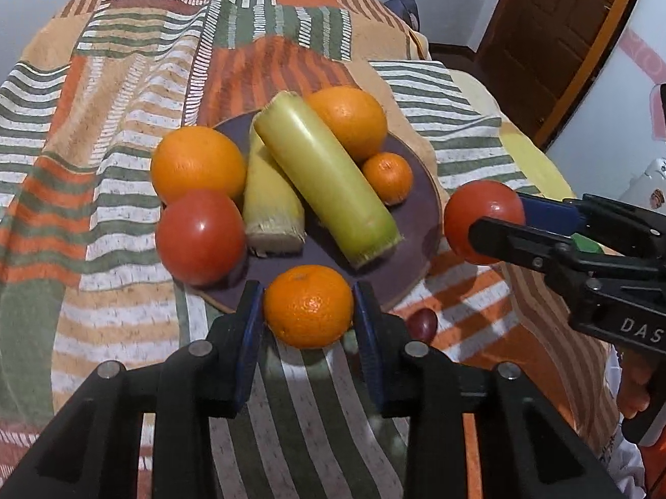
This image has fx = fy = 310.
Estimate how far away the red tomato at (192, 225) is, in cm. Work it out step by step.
True size ≈ 4.6 cm
Opposite edges: (175, 199), (226, 274)
Apparent size = √((226 − 175)² + (274 − 199)²) = 91 px
Depth = focal length × true size ÷ apparent size = 310 × 4.6 ÷ 91 = 15.7 cm
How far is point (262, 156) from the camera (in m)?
0.200
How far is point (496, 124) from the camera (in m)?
0.303
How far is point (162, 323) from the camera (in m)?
0.157
